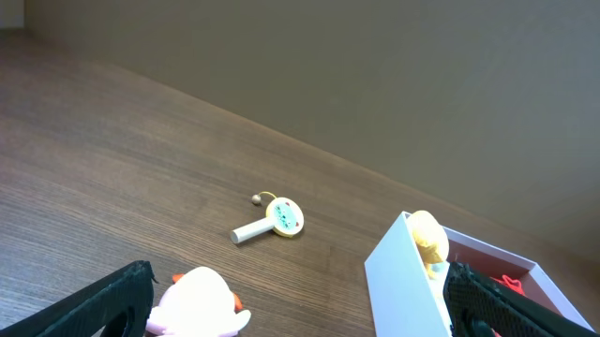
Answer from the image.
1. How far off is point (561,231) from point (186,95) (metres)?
0.863 m
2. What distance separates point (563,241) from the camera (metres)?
0.690 m
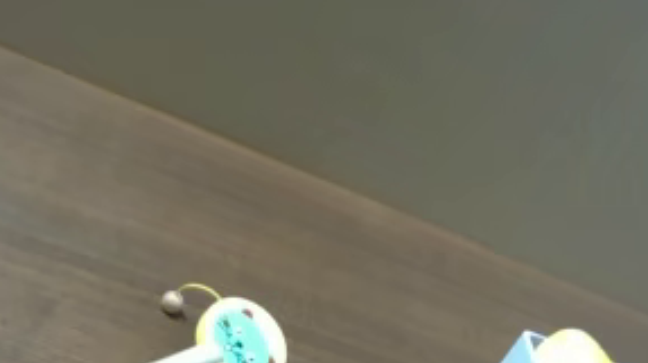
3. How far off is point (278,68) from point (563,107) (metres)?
0.228 m
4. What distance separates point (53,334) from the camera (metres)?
0.335 m
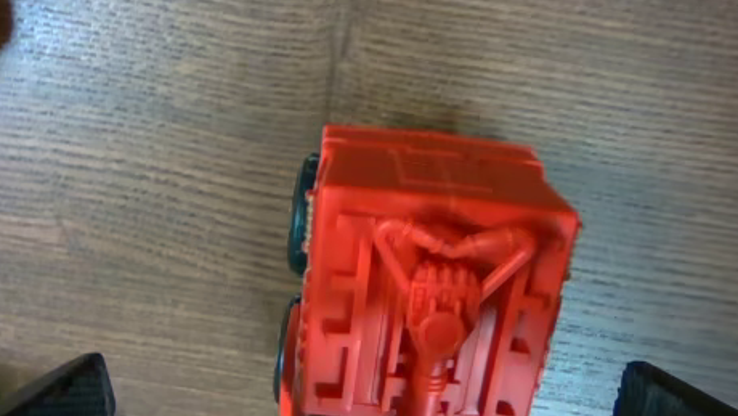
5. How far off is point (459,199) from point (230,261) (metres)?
0.098 m
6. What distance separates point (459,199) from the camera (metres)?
0.086 m
